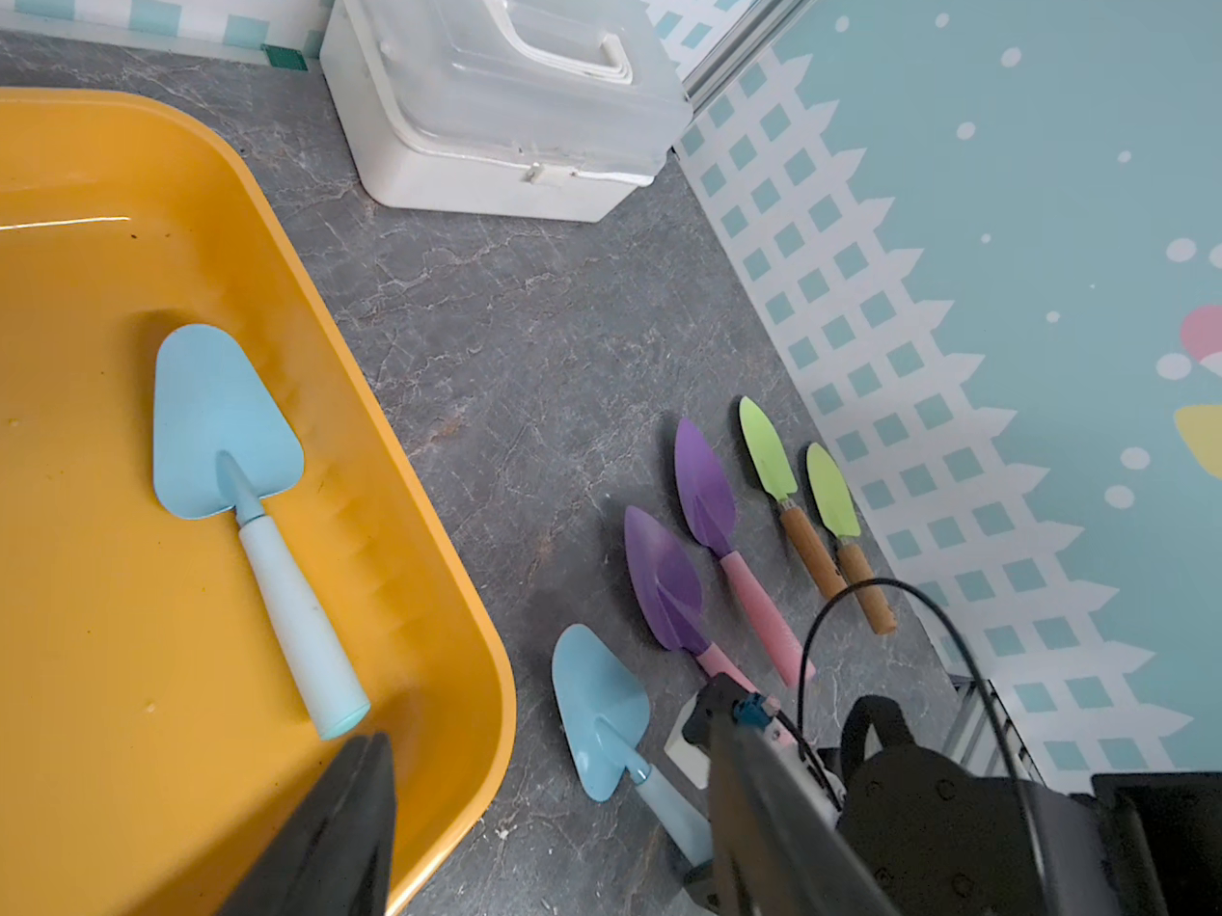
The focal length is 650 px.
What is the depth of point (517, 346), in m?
0.50
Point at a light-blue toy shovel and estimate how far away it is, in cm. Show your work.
Position in the image: (228, 447)
Opposite edges: (158, 356), (352, 668)
Size in pixels = sqrt((352 - 158)^2 + (668 - 356)^2) = 367 px
Physical size: about 17.1 cm
Depth = focal length * physical size / size in pixels = 650 * 17.1 / 367 = 30.3 cm
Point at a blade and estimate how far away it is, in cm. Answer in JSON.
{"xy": [826, 476], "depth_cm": 67.9}
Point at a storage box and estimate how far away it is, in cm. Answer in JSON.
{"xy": [504, 86], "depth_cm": 41.5}
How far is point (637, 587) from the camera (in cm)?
46.1
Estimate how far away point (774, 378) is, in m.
0.72
